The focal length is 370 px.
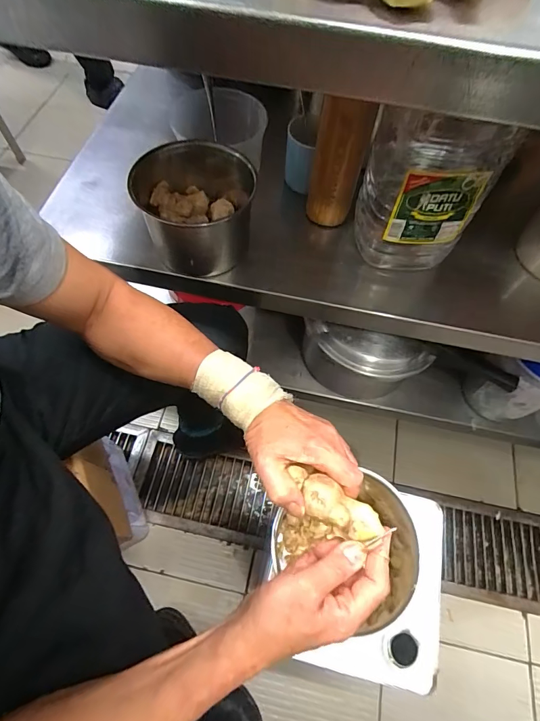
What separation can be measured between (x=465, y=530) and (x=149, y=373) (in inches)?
35.05

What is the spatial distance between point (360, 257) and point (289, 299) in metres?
0.13

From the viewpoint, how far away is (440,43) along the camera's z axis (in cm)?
22.4

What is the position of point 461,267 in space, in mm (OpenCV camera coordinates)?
(284, -138, 557)

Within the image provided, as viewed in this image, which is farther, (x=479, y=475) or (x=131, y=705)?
(x=479, y=475)

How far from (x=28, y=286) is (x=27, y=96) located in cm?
179.9

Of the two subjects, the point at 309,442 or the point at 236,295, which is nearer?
the point at 309,442

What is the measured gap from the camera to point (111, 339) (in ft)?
1.38

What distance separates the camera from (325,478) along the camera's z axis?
0.37m

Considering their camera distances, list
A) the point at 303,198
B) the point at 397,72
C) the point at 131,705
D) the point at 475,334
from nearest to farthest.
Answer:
1. the point at 397,72
2. the point at 131,705
3. the point at 475,334
4. the point at 303,198

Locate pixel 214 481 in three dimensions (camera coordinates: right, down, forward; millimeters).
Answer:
(-140, 307, 953)

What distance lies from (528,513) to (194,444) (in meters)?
0.84

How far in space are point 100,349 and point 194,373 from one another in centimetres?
11.1

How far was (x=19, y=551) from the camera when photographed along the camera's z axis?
1.351ft

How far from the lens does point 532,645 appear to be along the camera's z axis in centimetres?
80.6

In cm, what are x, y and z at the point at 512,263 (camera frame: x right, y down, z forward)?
(34.4, -13.8, 53.1)

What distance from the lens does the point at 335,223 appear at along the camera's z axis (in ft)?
1.90

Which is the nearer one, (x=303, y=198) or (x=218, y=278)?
(x=218, y=278)

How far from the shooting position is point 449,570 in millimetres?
883

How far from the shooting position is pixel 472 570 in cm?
89.3

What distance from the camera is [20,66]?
1489mm

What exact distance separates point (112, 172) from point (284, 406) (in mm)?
493

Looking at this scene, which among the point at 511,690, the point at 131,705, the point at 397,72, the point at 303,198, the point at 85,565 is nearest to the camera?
the point at 397,72
